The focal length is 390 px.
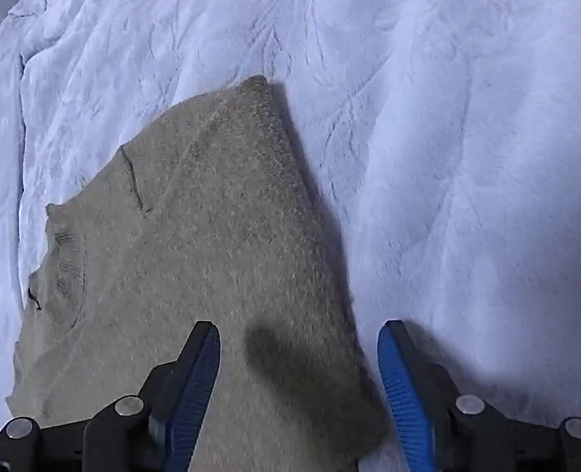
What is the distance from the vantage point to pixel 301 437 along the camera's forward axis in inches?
4.94

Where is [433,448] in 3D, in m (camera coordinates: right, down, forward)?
(0.028, 0.042, 0.065)

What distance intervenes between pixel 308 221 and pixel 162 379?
0.237ft

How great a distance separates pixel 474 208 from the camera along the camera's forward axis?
0.336 ft

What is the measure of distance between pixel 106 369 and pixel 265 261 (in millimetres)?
145

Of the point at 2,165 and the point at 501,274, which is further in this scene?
the point at 2,165

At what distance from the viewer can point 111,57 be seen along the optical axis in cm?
24.3

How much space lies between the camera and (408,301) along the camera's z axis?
0.383ft

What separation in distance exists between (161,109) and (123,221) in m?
0.068

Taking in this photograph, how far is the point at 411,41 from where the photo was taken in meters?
0.117

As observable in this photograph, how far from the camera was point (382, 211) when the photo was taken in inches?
4.95

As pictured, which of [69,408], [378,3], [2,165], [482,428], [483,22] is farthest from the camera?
[2,165]

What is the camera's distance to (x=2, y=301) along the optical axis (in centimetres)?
42.0

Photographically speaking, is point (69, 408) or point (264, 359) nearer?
point (264, 359)

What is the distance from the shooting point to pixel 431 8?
0.357ft

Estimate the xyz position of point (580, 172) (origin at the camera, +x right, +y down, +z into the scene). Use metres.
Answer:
(0.074, -0.016, 0.078)

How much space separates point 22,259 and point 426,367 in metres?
0.429

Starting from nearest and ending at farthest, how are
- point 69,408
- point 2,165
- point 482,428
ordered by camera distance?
point 482,428 < point 69,408 < point 2,165

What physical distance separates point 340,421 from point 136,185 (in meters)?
0.161

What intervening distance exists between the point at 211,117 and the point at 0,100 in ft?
2.863

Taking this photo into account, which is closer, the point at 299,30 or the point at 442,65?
the point at 442,65

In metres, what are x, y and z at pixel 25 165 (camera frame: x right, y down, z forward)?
(-0.374, -0.099, 0.449)

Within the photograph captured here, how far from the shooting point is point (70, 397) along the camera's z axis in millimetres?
247
